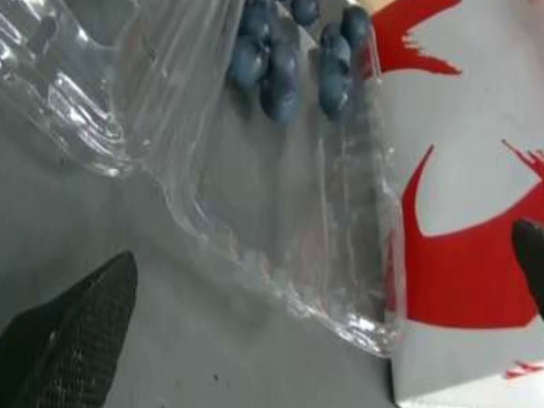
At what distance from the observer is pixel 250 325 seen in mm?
181

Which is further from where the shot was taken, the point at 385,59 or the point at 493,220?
the point at 385,59

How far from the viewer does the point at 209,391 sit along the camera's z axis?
15.3 cm

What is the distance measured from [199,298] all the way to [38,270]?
58mm

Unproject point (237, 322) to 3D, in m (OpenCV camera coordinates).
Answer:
(-0.013, 0.034, 0.175)

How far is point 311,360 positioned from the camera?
0.691 ft

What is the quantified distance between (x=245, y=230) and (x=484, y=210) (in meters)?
0.165

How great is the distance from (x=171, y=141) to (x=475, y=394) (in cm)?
20.5

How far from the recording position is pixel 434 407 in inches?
10.65

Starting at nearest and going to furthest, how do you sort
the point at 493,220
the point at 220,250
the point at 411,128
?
1. the point at 220,250
2. the point at 493,220
3. the point at 411,128

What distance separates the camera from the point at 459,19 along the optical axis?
0.351 m

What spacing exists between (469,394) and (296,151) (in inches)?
5.72

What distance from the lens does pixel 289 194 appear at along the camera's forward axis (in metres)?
0.235

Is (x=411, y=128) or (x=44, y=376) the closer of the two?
(x=44, y=376)

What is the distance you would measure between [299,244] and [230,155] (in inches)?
2.08

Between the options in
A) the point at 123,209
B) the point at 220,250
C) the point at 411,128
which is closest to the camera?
the point at 123,209

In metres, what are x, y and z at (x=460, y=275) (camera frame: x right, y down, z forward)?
(0.116, 0.033, 0.274)

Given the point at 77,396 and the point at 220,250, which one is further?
the point at 220,250

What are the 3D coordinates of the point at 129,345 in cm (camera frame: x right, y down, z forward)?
(-4.1, 3.1, 13.3)

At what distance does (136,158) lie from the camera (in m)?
0.155

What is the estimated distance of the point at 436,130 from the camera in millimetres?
321

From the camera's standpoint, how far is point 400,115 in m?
0.354
